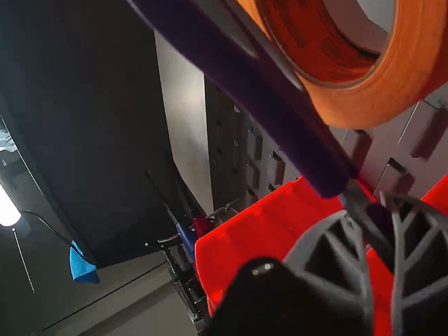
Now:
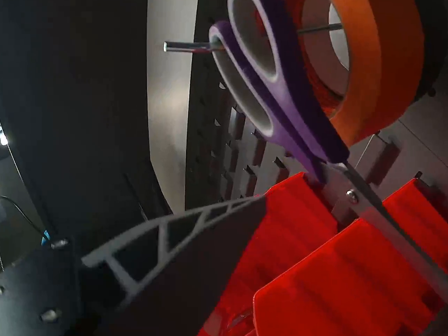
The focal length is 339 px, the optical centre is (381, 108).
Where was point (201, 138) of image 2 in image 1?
[221, 128]
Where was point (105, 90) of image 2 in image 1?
[116, 88]
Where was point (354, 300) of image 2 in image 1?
hidden
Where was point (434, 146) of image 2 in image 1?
out of view
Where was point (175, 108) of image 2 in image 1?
[192, 103]
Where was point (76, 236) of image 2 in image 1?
[104, 242]
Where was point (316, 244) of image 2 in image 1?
hidden
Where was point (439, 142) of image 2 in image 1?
out of view
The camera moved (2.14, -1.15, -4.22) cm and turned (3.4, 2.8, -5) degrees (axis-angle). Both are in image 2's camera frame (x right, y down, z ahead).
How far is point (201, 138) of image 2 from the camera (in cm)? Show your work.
Same point in image 1: (221, 128)
Lens distortion: too large to triangulate
Depth ≈ 56.1 cm
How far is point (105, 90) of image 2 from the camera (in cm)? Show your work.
Same point in image 1: (116, 88)
Lens distortion: too large to triangulate
Depth ≈ 62.3 cm
